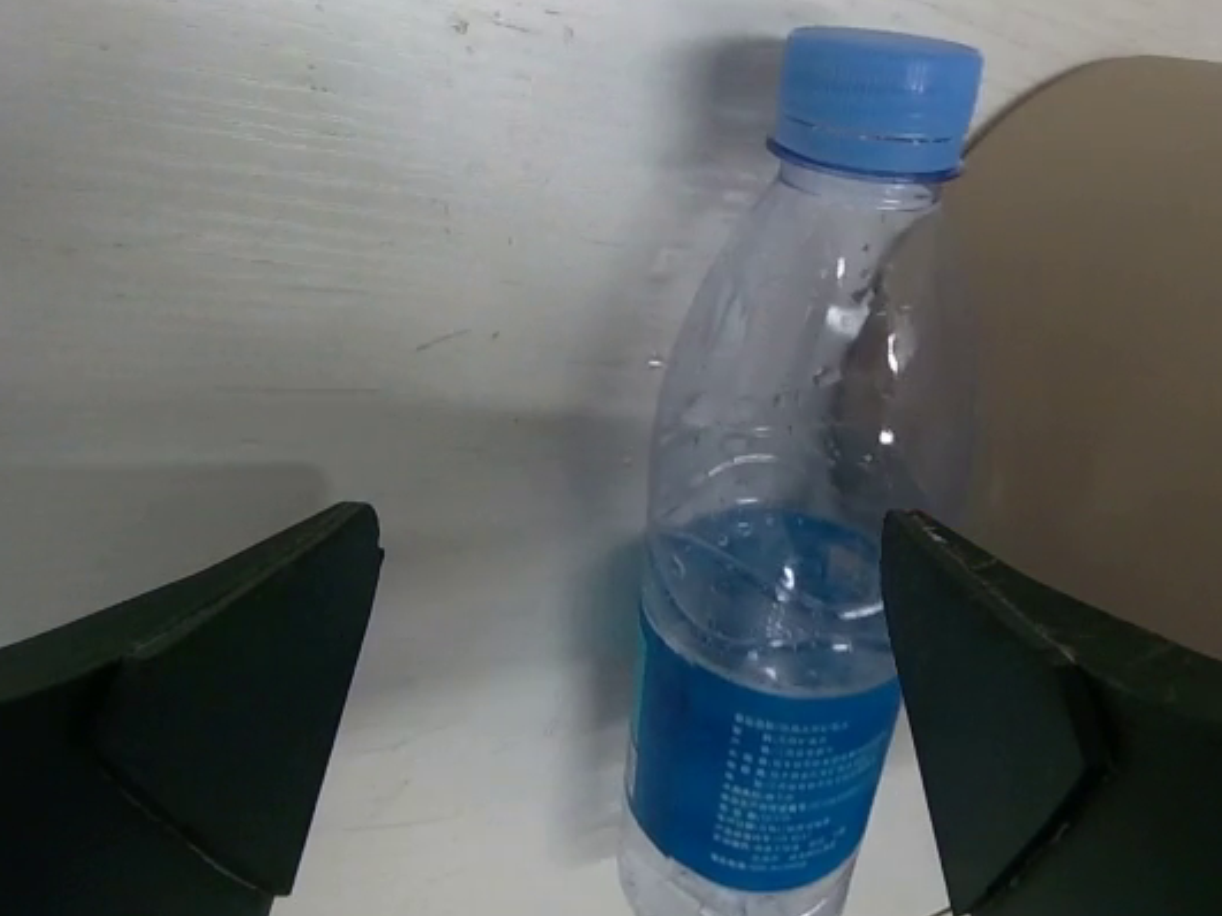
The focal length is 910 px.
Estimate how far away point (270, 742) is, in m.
0.11
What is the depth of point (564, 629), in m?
0.22
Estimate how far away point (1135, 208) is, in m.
0.17
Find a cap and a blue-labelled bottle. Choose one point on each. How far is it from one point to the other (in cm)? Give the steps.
Cap: at (875, 104), depth ~ 13.9 cm
Blue-labelled bottle: at (815, 403), depth ~ 16.6 cm
Offset in the image plane ~ 4.6 cm
Depth offset = 16.6 - 13.9 = 2.7 cm
Straight-line distance = sqrt(offset in the image plane**2 + depth offset**2) = sqrt(4.6**2 + 2.7**2) = 5.3 cm
